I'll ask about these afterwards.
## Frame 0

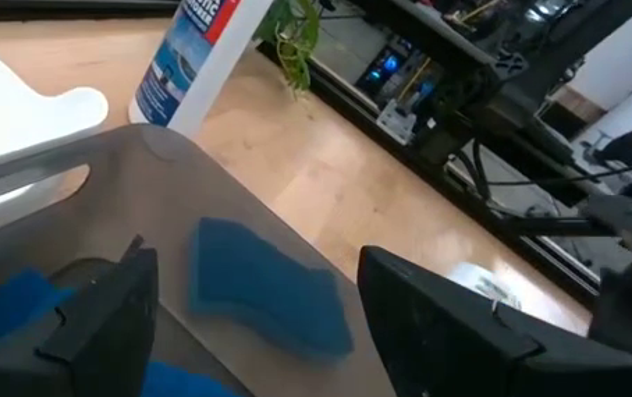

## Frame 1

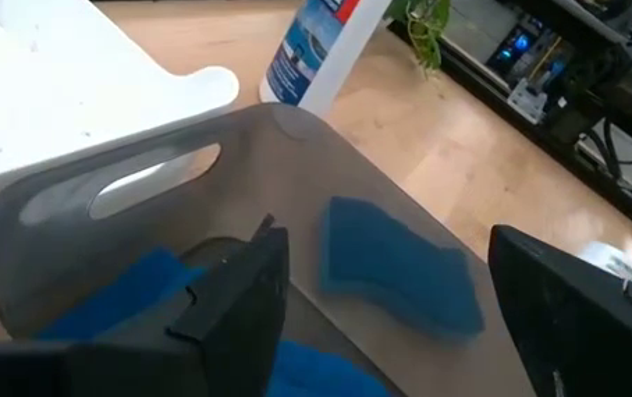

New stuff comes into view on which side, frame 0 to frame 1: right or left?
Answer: left
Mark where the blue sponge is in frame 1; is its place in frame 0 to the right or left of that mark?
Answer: left
